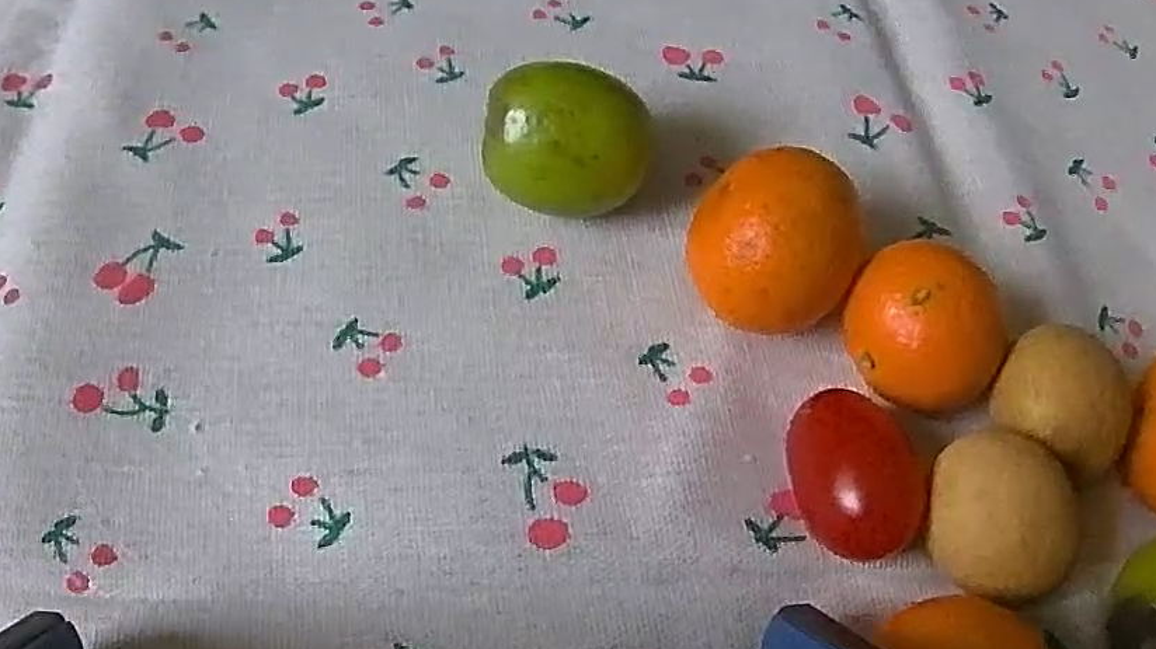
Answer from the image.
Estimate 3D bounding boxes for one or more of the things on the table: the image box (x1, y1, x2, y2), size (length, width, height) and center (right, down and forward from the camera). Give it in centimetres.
- light brown round fruit: [989, 324, 1134, 481], [2.6, 1.9, 2.2], [8.2, 1.5, 16.7] cm
- green lime: [481, 60, 651, 217], [2.9, 2.0, 2.4], [-0.2, -3.1, 19.0] cm

